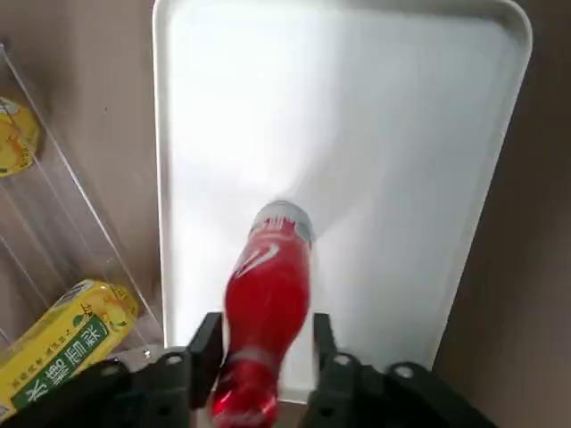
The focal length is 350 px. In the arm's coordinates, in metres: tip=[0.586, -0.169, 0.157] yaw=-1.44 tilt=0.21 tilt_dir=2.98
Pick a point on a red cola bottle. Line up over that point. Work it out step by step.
Red cola bottle: at (268, 285)
Spot straight below the gripper: (268, 331)
Offset right in the image ≈ -0.003 m
Offset up in the image ≈ 0.011 m
Image right, in the arm's axes = (cos(yaw), sin(yaw)) = (cos(-1.44), sin(-1.44)) = (0.130, -0.991)
Image up, in the arm's axes = (-sin(yaw), cos(yaw)) = (0.991, 0.130)
Move = offset right * image right + offset up * image up = -0.003 * (0.130, -0.991) + 0.011 * (0.991, 0.130) = (0.011, 0.004) m
Goal = tip + move = (0.586, -0.169) + (0.011, 0.004) = (0.597, -0.165) m
Distance to move = sqrt(0.011^2 + 0.004^2) = 0.012 m
Already lined up (within 0.02 m)? 0.012 < 0.02, so yes
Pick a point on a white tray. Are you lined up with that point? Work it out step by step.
White tray: at (401, 134)
Spot straight below the gripper: (268, 331)
Offset right in the image ≈ 0.086 m
Offset up in the image ≈ 0.073 m
Image right, in the arm's axes = (cos(yaw), sin(yaw)) = (cos(-1.44), sin(-1.44)) = (0.130, -0.991)
Image up, in the arm's axes = (-sin(yaw), cos(yaw)) = (0.991, 0.130)
Move = offset right * image right + offset up * image up = 0.086 * (0.130, -0.991) + 0.073 * (0.991, 0.130) = (0.084, -0.076) m
Goal = tip + move = (0.586, -0.169) + (0.084, -0.076) = (0.670, -0.245) m
Distance to move = sqrt(0.084^2 + (-0.076)^2) = 0.113 m
Lined up (within 0.02 m)? 0.113 >= 0.02, so no
